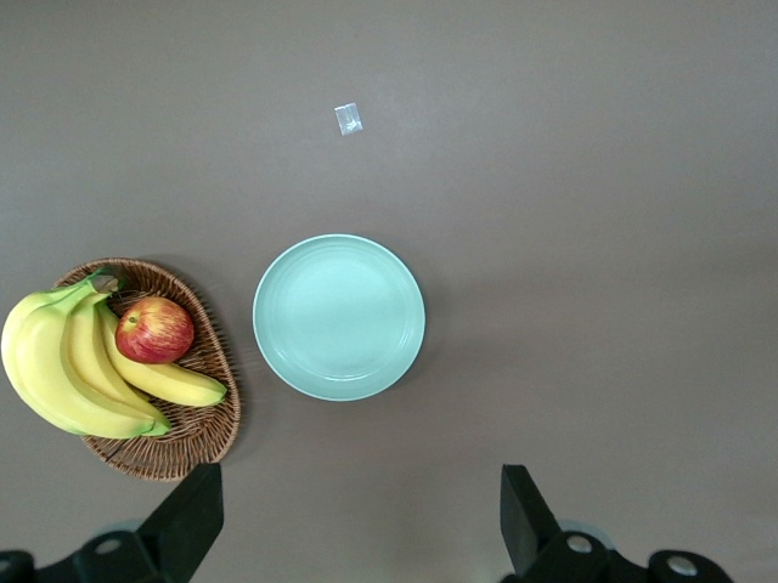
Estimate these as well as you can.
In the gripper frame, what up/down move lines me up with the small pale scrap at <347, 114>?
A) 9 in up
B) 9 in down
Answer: A) 9 in up
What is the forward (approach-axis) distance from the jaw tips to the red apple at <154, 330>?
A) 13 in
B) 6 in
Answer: A) 13 in
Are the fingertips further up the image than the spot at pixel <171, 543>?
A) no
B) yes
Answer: B) yes
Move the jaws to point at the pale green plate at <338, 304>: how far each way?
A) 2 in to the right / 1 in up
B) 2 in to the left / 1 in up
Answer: B) 2 in to the left / 1 in up
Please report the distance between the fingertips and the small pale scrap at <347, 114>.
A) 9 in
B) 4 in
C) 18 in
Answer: C) 18 in
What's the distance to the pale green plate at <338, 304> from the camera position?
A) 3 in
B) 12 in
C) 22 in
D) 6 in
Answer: C) 22 in
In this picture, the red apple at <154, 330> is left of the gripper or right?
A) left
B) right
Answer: A) left
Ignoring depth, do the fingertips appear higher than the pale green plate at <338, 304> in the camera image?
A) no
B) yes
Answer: A) no
